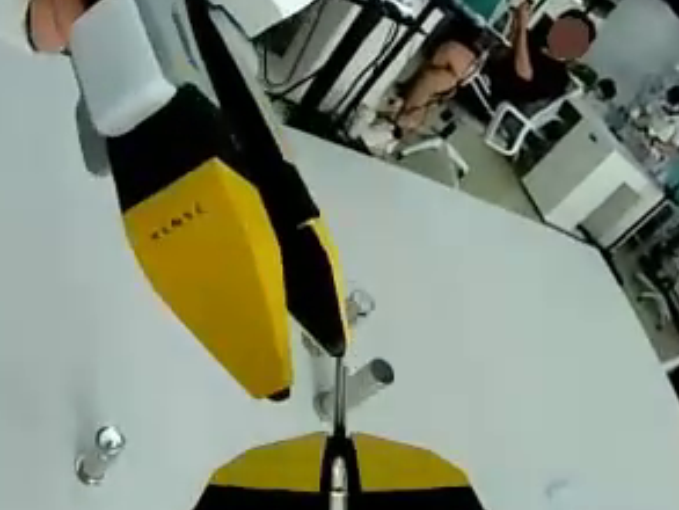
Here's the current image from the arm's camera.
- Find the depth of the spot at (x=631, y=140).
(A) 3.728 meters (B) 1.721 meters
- A
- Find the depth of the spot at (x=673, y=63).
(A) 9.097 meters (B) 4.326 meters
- B
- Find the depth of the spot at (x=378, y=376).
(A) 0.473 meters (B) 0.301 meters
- B
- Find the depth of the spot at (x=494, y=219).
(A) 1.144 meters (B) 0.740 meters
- B
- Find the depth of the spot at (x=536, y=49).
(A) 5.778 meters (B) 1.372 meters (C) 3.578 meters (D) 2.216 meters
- D
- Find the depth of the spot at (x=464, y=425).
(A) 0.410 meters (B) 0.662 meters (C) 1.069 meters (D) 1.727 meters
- A
